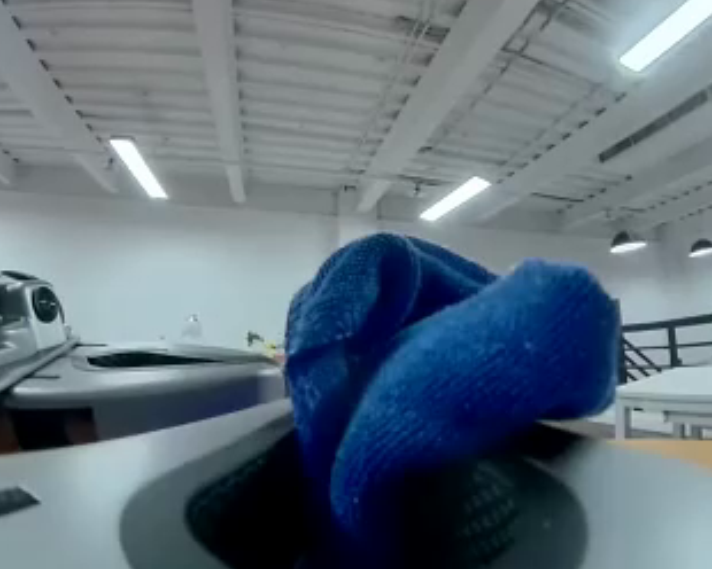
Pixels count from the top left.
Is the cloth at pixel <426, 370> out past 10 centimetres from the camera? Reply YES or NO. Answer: NO.
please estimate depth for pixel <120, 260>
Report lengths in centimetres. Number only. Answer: 335.0
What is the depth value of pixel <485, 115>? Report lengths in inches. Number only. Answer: 103.9
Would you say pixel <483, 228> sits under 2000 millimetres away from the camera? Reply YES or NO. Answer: NO.
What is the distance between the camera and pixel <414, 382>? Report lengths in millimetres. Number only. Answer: 77
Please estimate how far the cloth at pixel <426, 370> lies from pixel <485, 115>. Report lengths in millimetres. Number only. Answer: 3146
